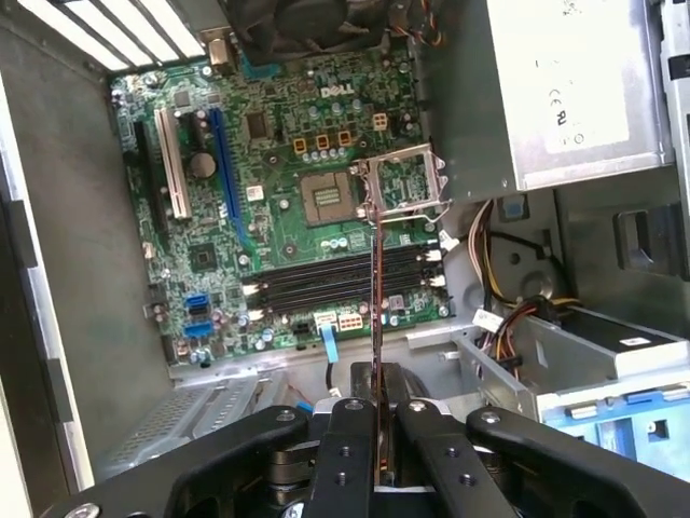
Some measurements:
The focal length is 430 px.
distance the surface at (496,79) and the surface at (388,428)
180 millimeters
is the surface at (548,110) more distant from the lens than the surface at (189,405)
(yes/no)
No
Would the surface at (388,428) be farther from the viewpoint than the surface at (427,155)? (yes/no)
No
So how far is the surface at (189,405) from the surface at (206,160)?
190 millimeters
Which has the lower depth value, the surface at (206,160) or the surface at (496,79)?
The surface at (496,79)
